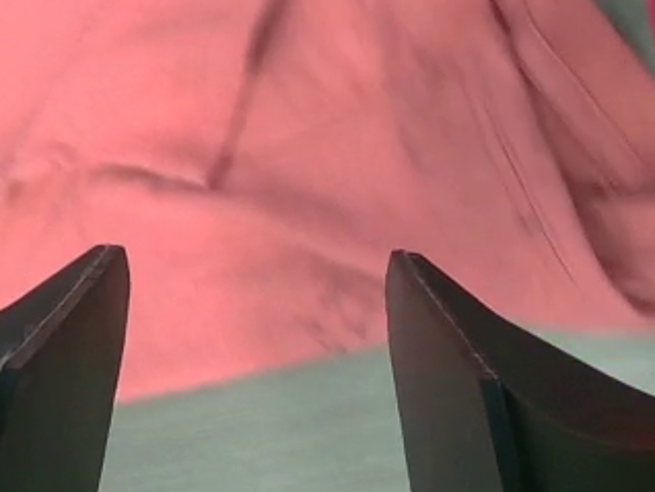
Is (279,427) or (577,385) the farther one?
(279,427)

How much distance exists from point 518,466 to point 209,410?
262 mm

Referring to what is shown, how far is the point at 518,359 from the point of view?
96mm

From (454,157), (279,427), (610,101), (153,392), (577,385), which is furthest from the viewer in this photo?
(153,392)

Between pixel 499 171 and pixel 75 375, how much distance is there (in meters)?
0.178

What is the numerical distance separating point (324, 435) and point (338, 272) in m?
0.062

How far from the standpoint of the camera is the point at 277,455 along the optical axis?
31.6cm

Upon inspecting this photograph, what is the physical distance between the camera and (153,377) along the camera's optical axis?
336mm

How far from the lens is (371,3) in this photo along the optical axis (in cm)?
26.7

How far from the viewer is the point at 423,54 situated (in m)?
0.263

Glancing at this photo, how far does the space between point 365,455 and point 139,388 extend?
4.03 inches

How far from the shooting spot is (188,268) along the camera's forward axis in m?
0.318

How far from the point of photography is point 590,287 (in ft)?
0.822

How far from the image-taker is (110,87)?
0.320 metres

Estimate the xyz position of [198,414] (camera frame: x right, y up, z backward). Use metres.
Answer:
(-0.052, -0.068, -0.329)

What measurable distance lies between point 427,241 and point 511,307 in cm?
3.4

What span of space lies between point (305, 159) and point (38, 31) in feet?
0.455

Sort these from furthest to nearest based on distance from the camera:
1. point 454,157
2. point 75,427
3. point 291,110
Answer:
point 291,110
point 454,157
point 75,427

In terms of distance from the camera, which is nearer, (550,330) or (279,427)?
(550,330)

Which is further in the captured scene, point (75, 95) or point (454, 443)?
point (75, 95)

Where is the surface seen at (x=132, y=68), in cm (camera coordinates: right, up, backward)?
(-7.8, 7.1, -31.4)

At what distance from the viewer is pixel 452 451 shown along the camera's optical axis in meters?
0.102

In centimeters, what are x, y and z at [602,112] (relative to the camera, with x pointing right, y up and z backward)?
(8.1, 4.0, -24.2)
